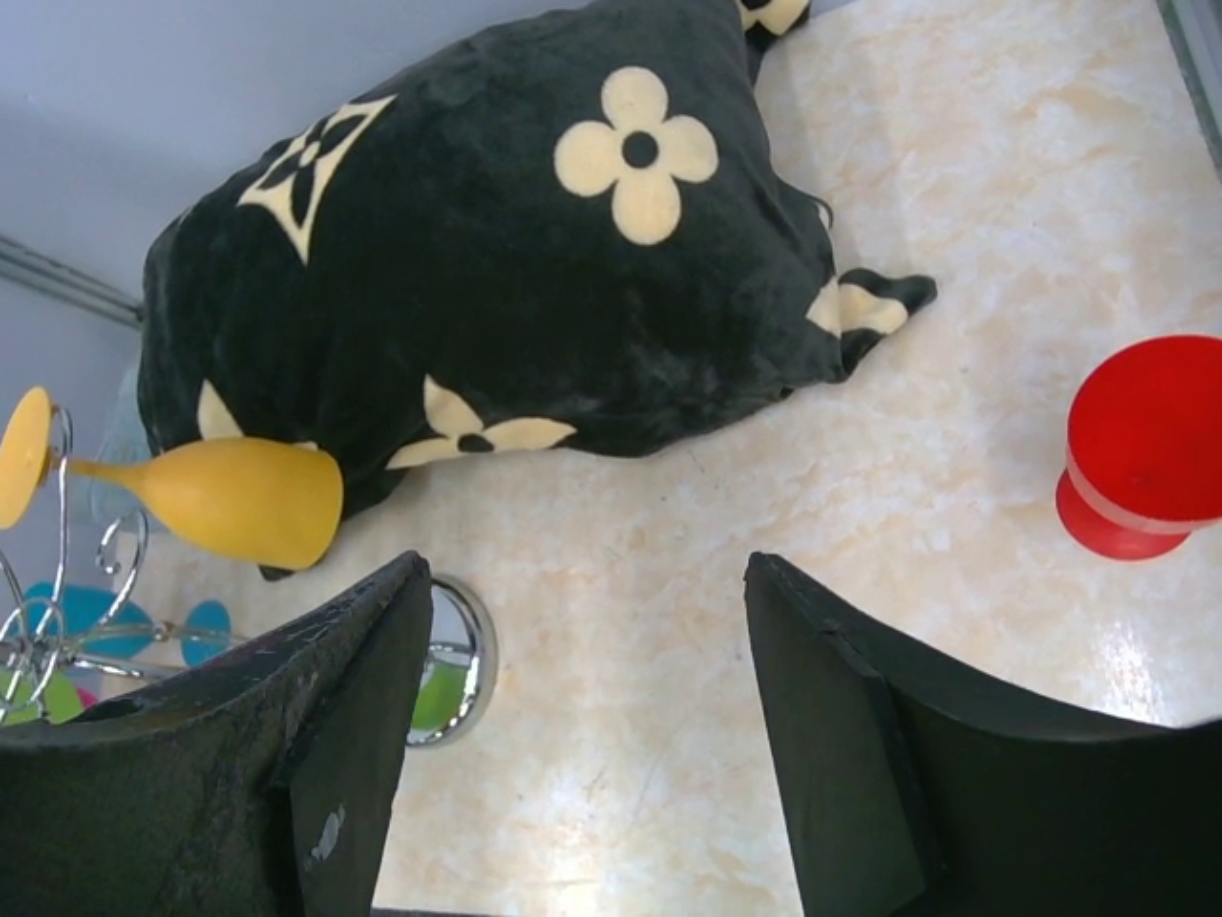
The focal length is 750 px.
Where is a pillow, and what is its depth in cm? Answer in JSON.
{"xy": [541, 243], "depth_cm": 46.9}
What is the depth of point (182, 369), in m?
0.593
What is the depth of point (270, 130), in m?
0.746
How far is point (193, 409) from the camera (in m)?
0.592
